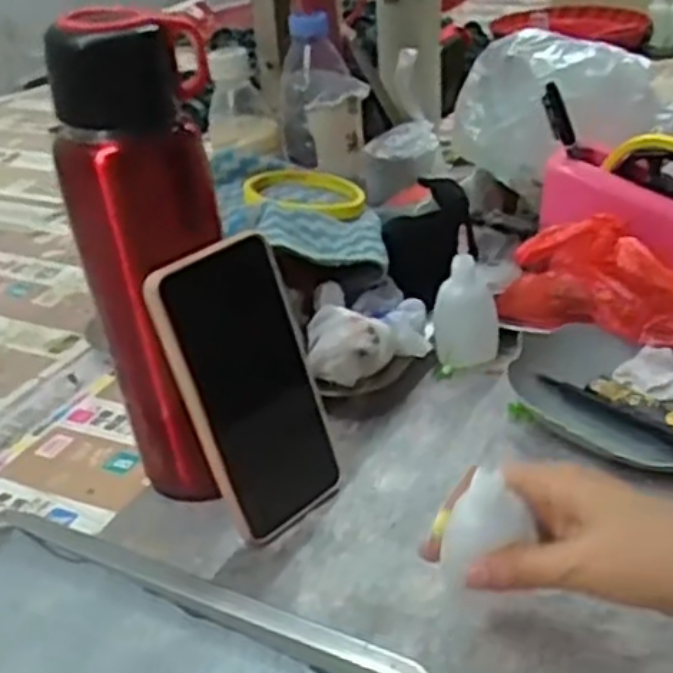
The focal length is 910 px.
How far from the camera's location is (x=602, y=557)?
1.196 ft

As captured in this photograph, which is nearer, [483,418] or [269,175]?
[483,418]

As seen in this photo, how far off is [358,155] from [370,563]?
42.1 cm

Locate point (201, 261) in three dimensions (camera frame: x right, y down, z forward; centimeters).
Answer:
(-6.7, -3.7, 47.1)

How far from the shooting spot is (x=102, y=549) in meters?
0.493

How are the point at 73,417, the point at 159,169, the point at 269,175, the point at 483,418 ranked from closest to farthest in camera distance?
the point at 159,169, the point at 483,418, the point at 73,417, the point at 269,175

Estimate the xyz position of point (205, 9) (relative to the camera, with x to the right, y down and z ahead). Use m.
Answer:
(-0.225, -0.570, 1.678)

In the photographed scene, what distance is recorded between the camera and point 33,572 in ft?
1.622

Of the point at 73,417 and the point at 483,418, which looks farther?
the point at 73,417

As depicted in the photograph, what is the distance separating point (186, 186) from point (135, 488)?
0.647 ft

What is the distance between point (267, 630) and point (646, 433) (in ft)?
0.845

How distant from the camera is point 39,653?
17.98 inches

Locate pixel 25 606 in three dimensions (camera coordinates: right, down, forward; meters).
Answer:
(-0.161, 0.141, 0.479)

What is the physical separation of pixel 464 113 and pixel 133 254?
35.0 cm

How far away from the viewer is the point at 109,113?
45.8cm

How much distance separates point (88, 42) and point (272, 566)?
278 millimetres

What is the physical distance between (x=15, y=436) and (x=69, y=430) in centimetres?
3.5

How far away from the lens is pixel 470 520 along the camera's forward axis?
397 millimetres

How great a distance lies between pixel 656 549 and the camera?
1.192ft

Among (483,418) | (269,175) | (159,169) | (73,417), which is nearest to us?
(159,169)

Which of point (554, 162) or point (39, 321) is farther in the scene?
point (39, 321)

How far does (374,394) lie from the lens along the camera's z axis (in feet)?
2.018

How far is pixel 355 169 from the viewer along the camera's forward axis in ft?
2.675
